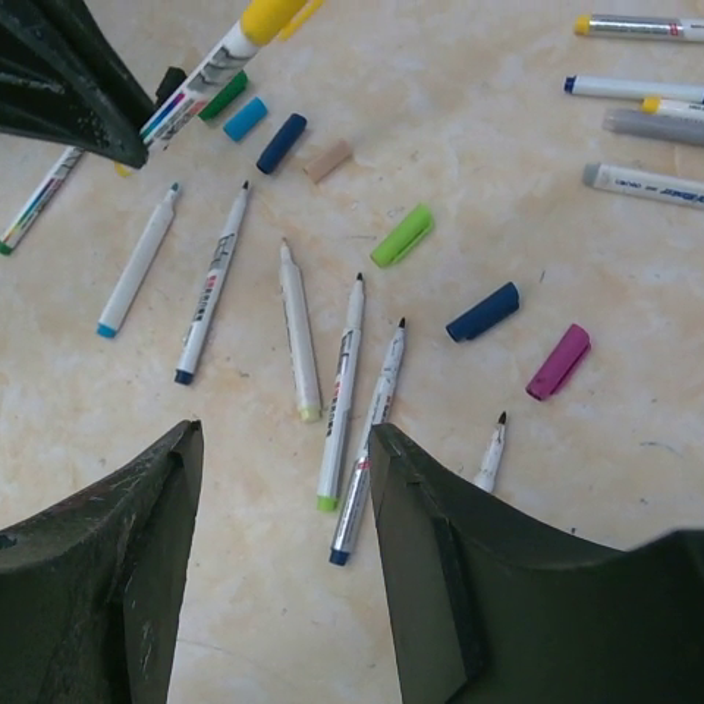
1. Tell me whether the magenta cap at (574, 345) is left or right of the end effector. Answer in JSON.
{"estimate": "right"}
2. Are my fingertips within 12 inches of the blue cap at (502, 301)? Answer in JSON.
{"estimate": true}
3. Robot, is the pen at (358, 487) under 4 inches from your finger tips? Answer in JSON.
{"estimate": false}
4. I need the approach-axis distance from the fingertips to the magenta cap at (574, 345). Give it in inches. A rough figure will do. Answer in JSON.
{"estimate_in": 4}
